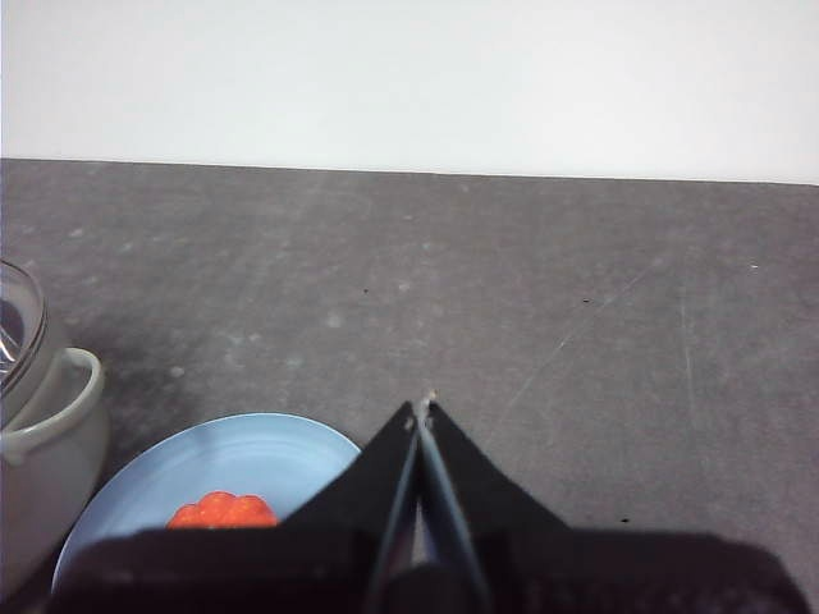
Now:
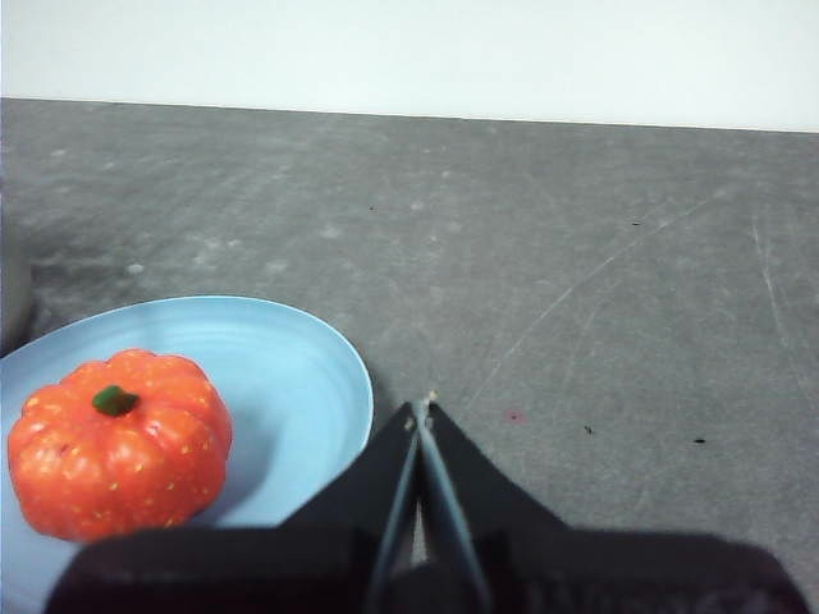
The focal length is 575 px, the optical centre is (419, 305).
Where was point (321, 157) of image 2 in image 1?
[316, 230]
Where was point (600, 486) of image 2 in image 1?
hidden
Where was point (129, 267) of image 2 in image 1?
[172, 371]
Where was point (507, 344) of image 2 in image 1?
[484, 436]
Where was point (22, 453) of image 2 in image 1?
hidden
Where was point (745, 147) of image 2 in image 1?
[683, 203]
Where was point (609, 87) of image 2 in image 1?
[566, 145]
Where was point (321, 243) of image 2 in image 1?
[328, 334]
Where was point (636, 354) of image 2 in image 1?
[582, 441]
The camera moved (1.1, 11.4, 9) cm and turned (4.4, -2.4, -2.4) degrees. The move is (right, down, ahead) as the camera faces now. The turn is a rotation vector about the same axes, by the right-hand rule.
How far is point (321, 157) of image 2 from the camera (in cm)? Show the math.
Same point in image 1: (316, 230)
Lens distortion: small
Without the rotation = (316, 230) rotated by (-4.4, 2.4, 2.4) degrees = (344, 271)
Disparity in y = 271 − 157 = 114 px
Pixels from centre = 271 − 305 = -34 px
Depth = (focal length × move down − pixels from centre × move ahead) ÷ disparity = (575 × 11.4 − (-34) × 9) ÷ 114 = (6555 − (-306)) ÷ 114 = 6861 ÷ 114 = 60.2 cm
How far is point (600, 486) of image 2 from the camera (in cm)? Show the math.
Same point in image 1: hidden, so can't triangulate
Depth ≈ 26.0 cm
